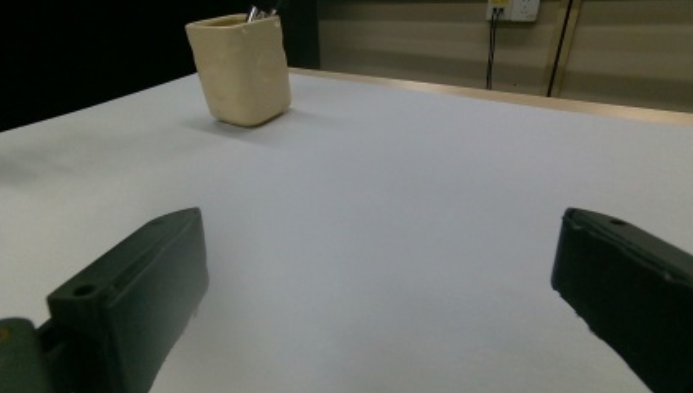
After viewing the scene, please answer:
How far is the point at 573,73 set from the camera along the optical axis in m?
1.289

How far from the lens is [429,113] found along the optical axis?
0.407 metres

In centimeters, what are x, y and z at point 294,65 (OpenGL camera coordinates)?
(-19.9, 50.3, -136.9)

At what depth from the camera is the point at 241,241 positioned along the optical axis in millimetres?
244

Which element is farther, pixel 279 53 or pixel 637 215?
pixel 279 53

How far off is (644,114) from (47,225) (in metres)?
0.601

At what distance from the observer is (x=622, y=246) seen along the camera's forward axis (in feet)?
0.231

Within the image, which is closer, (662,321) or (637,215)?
(662,321)

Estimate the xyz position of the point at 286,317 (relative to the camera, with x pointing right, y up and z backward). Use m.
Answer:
(-0.032, -0.064, -0.189)

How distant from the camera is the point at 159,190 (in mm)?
310

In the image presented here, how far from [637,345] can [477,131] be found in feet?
1.032

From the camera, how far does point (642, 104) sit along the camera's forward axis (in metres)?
1.228

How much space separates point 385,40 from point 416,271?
1.555 meters

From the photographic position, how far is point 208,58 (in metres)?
0.376

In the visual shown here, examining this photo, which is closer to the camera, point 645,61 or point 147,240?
point 147,240

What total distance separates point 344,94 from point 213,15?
0.756 m

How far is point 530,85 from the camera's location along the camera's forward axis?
1.369 metres

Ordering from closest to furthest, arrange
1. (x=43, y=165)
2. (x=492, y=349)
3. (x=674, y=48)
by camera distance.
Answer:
(x=492, y=349) → (x=43, y=165) → (x=674, y=48)

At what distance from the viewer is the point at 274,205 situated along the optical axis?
277mm

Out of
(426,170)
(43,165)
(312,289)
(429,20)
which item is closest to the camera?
(312,289)

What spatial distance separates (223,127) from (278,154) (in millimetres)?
112

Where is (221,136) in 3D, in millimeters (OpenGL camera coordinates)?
(-139, 67, -398)

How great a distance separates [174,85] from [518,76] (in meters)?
1.258
